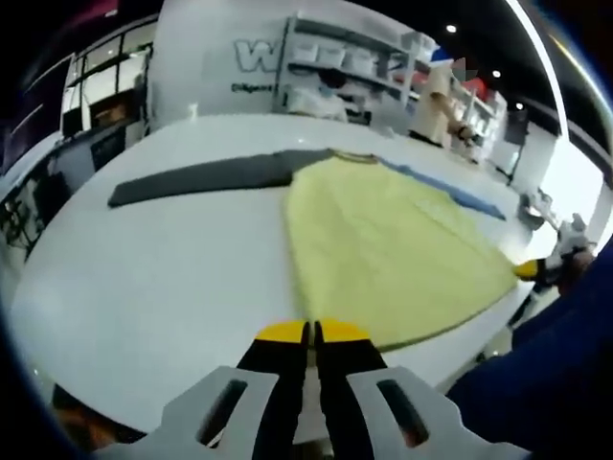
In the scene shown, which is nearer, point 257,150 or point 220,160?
point 220,160

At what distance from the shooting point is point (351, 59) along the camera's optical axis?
66.44 inches

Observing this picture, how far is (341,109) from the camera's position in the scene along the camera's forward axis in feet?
5.441

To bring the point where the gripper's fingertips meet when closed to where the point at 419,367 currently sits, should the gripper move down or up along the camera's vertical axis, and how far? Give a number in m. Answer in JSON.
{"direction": "down", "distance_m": 0.054}

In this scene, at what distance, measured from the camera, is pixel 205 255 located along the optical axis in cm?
17.2

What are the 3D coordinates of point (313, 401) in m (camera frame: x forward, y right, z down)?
(0.093, 0.002, 0.105)

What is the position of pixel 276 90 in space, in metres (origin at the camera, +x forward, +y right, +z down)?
(2.208, -0.461, -1.847)

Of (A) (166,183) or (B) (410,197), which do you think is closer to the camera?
(A) (166,183)

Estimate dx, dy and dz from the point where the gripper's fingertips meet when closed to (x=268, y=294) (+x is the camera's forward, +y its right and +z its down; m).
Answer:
(0.028, -0.031, 0.000)

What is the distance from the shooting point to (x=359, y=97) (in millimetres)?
2380

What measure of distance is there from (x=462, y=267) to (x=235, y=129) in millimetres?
703

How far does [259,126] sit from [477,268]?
766 mm

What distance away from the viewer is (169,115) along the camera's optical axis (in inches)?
70.42

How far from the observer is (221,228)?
20.4cm

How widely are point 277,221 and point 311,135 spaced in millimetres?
497

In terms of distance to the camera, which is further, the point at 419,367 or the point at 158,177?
the point at 158,177

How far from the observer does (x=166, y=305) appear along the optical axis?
0.123m

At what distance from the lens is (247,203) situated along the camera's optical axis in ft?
0.816

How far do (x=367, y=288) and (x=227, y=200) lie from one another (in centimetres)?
19.8

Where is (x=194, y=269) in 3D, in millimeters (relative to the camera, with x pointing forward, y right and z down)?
(157, -102, 35)

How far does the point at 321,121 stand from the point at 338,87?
0.869 metres

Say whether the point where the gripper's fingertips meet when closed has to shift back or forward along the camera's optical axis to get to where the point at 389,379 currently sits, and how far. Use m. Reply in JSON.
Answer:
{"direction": "back", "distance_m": 0.072}

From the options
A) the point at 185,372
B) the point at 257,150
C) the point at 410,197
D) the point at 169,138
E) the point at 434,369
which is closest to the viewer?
the point at 185,372

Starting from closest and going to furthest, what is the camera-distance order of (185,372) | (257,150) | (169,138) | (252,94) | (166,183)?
(185,372), (166,183), (257,150), (169,138), (252,94)

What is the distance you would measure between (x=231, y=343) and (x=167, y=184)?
0.894ft

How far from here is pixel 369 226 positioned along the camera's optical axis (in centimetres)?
23.9

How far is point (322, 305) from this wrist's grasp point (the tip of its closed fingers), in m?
0.024
